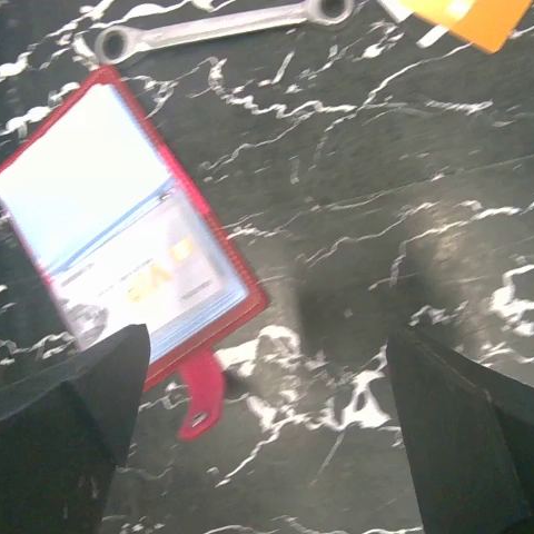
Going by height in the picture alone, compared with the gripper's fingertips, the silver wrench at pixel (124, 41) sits higher.
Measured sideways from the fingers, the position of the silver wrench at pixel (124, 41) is 8 cm to the left.
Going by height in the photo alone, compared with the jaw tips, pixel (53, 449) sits lower.
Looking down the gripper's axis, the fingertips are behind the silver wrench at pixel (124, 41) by 19 cm.
